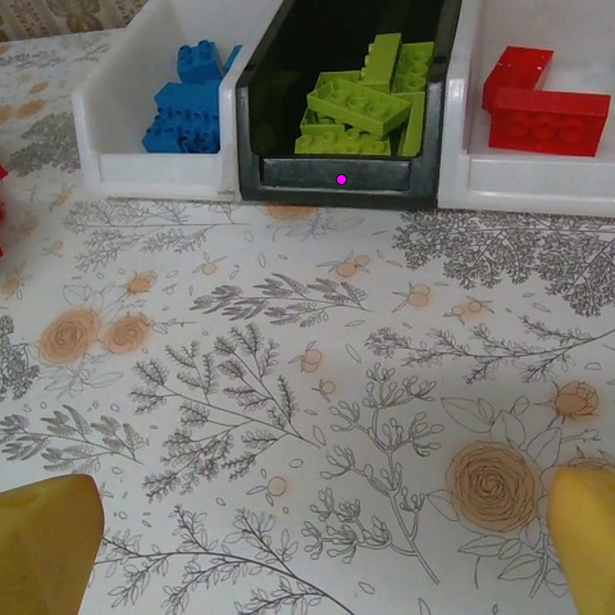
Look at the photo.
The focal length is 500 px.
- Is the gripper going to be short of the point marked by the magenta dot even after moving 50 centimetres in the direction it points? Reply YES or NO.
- NO.
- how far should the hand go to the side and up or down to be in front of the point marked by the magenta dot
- 1.3 centimetres to the right, 1.6 centimetres up.
